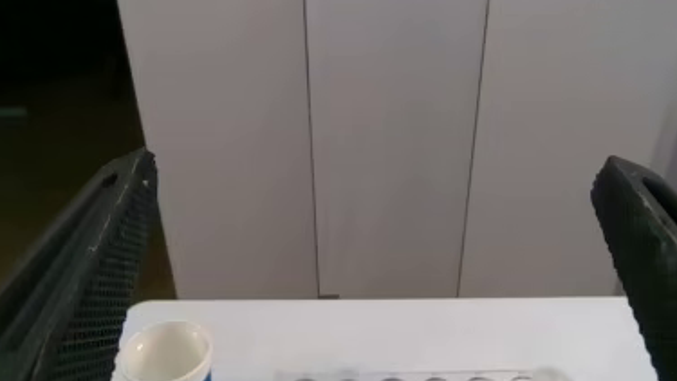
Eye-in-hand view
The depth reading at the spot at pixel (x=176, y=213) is 1.32 m.
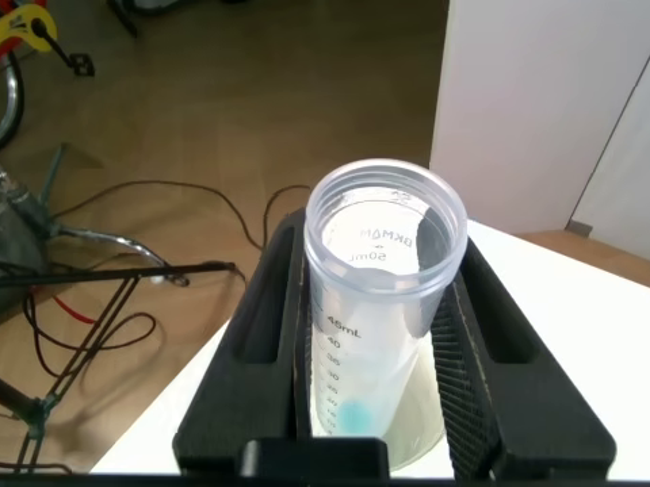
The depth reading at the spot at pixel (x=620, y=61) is 0.85 m.
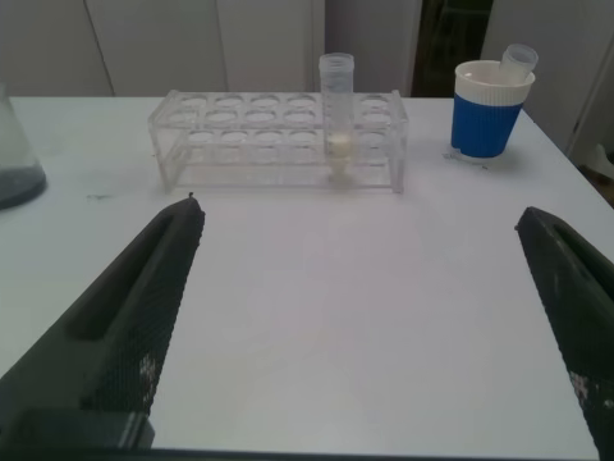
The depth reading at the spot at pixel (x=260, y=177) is 0.43 m.
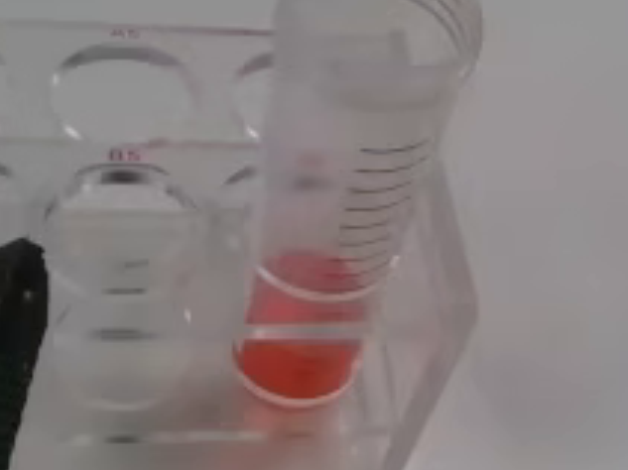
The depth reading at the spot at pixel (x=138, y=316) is 0.18 m.
